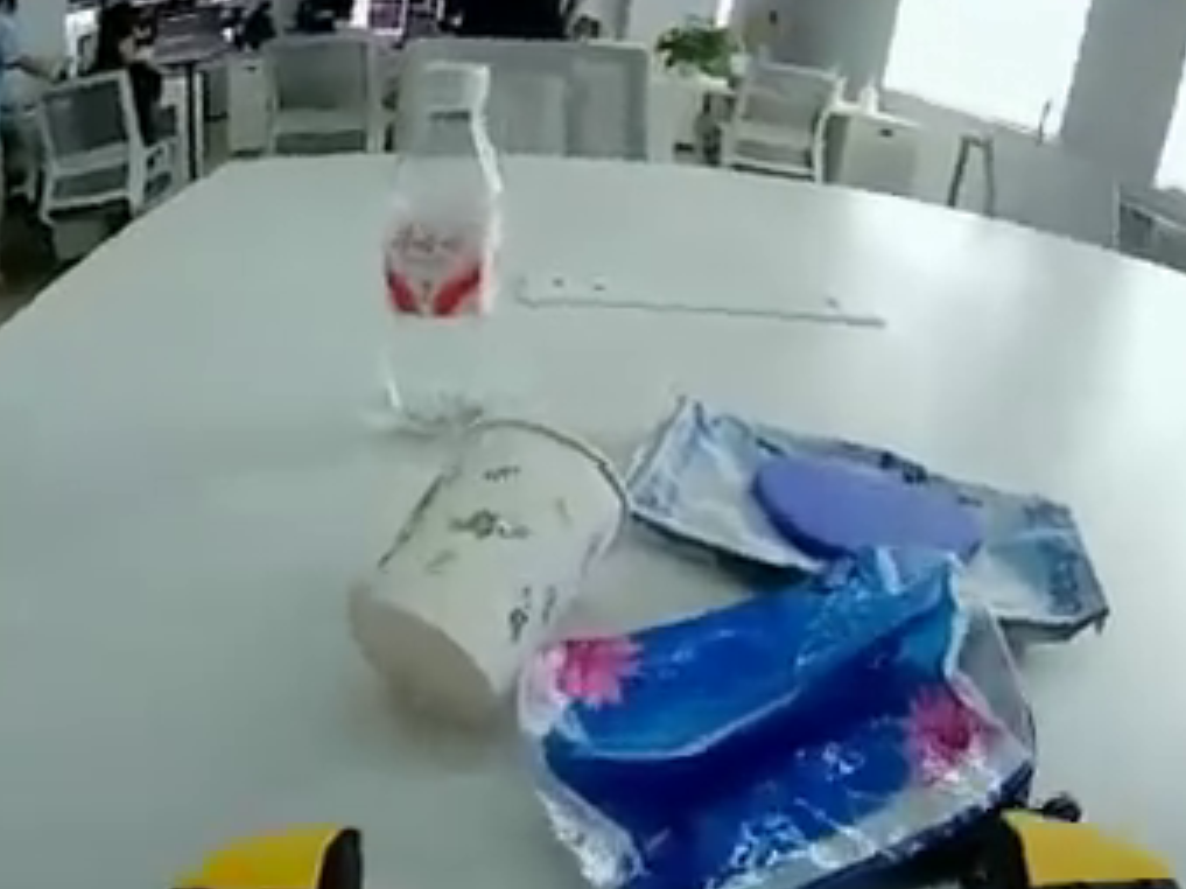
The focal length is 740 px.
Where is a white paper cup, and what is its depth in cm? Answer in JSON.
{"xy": [498, 547], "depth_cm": 20.7}
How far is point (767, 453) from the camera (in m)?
0.363
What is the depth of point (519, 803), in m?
0.204
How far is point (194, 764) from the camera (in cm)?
18.7
